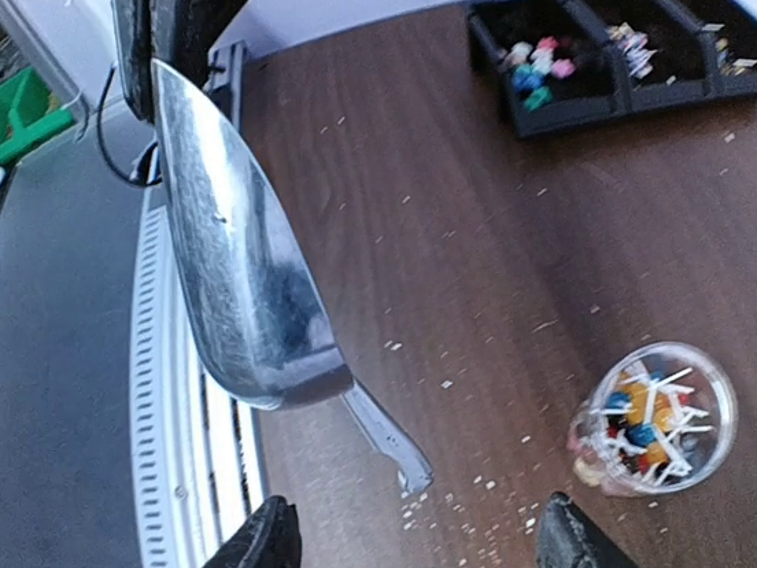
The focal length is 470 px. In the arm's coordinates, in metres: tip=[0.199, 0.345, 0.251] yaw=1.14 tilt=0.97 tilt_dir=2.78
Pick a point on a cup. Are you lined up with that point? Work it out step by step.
Cup: at (656, 417)
Going straight down, the gripper lands at: (451, 525)
Error right in the image ≈ 0.133 m
Error up in the image ≈ 0.051 m
Image right, in the arm's axes = (cos(yaw), sin(yaw)) = (cos(1.14), sin(1.14)) = (0.418, 0.909)
Image up, in the arm's axes = (-sin(yaw), cos(yaw)) = (-0.909, 0.418)
Move = error right · image right + error up · image up = 0.133 · (0.418, 0.909) + 0.051 · (-0.909, 0.418) = (0.009, 0.142) m
Goal = tip + move = (0.199, 0.345) + (0.009, 0.142) = (0.208, 0.487) m
Distance to move = √(0.009² + 0.142²) = 0.142 m
Lined up (within 0.02 m)? 0.142 ≥ 0.02, so no
